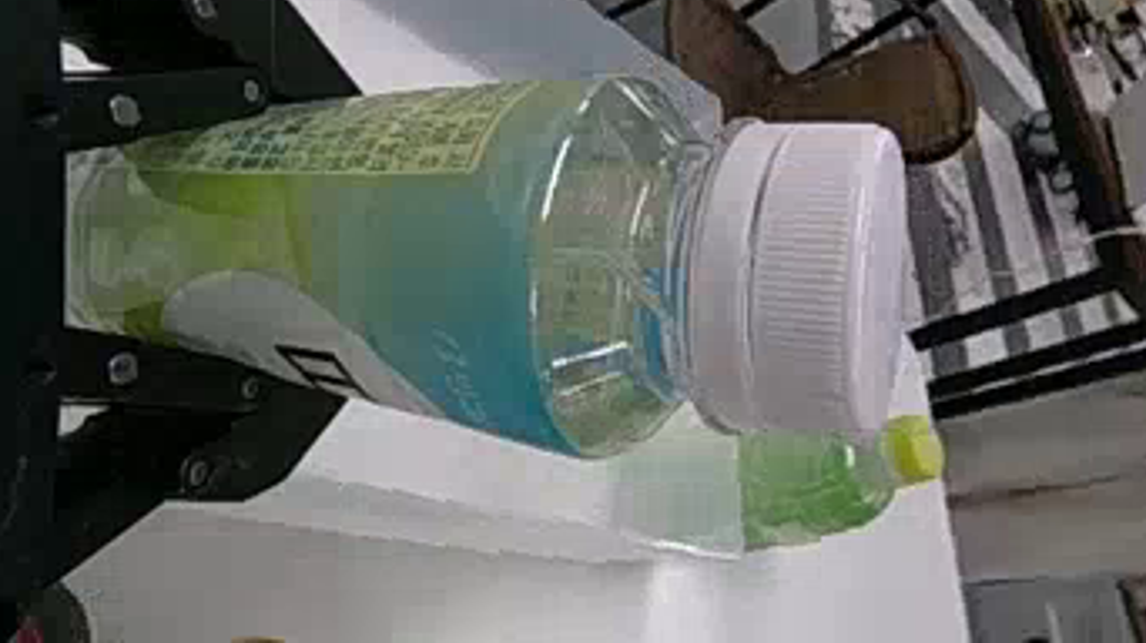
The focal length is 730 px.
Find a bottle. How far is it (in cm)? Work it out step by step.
Pixel: (819, 480)
Edge pixels: (743, 493), (939, 471)
Size in pixels = sqrt((939 - 743)^2 + (493 - 471)^2) = 197 px
Physical size ≈ 9.4 cm
Distance from the camera = focal length * physical size / size in pixels = 730 * 9.4 / 197 = 34.8 cm
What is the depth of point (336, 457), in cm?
29.2
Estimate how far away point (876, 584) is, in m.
0.515
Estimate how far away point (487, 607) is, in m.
0.312
